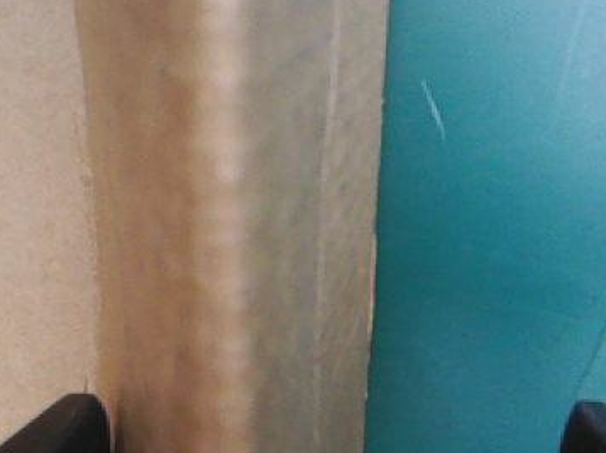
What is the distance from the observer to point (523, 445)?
166 mm

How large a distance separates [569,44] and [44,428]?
106mm

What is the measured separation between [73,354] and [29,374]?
1.2cm

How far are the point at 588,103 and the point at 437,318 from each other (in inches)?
1.93

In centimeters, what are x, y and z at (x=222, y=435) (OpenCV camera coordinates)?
(-0.9, 2.4, 9.5)

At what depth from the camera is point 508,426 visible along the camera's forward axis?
16.5 centimetres

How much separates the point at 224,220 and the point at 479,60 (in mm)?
78

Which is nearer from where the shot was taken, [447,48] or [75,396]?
[75,396]

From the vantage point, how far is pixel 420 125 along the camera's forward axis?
0.507ft

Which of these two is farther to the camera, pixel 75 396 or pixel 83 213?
pixel 83 213

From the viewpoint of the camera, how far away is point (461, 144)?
154mm

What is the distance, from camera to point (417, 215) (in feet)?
0.521

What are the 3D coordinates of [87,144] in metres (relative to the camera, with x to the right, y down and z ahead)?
(-0.043, -0.016, 0.168)

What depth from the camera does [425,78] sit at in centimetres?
15.2

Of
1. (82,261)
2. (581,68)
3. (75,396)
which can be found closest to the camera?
(75,396)

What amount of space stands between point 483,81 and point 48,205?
9.0 cm

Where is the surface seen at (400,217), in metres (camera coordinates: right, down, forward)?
(0.019, -0.002, 0.160)

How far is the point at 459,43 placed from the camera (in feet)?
0.491

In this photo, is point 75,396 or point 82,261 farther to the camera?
point 82,261

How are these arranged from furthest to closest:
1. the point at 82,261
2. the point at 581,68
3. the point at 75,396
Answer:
the point at 82,261 → the point at 581,68 → the point at 75,396

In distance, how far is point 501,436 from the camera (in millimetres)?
166

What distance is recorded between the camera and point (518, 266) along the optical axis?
157mm
